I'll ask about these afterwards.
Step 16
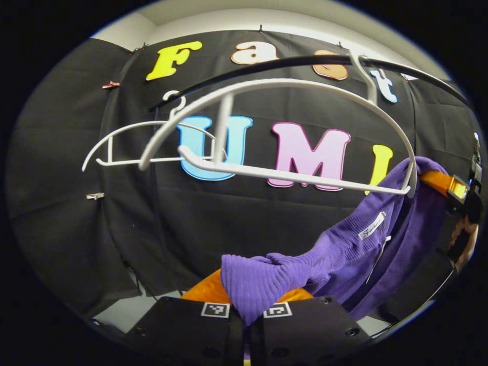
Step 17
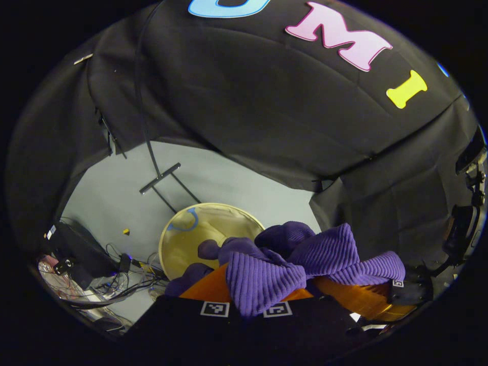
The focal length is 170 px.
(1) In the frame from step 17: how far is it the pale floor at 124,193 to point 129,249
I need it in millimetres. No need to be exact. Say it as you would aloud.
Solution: two hundred eighty millimetres
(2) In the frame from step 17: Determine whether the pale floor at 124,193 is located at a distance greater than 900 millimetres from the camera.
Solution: no
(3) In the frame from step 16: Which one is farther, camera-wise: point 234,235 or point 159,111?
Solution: point 234,235
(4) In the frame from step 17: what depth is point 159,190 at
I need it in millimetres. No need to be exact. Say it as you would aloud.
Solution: six hundred thirty millimetres
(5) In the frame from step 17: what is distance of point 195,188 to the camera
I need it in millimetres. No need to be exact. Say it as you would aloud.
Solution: six hundred sixty-six millimetres
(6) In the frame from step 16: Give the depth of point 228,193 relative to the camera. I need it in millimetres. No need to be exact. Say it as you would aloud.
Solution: six hundred forty-six millimetres
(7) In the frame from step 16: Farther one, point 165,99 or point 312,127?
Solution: point 312,127
